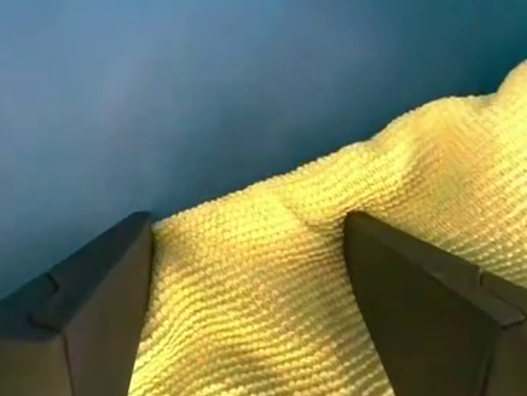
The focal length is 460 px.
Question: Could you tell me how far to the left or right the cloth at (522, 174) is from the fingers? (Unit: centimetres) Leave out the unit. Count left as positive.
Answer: -5.4

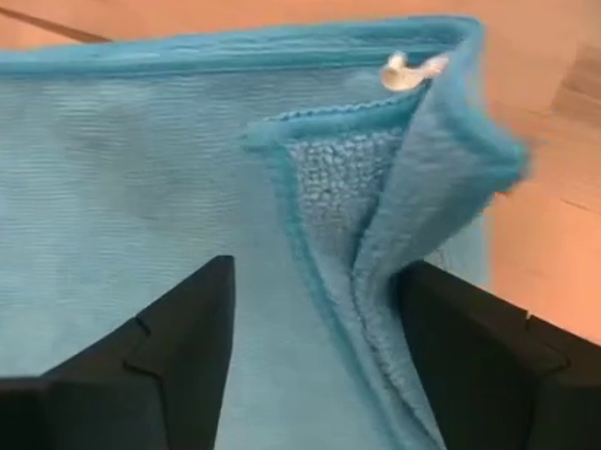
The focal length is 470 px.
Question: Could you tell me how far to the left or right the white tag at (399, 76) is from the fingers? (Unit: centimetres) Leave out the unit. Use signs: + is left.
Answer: -2.0

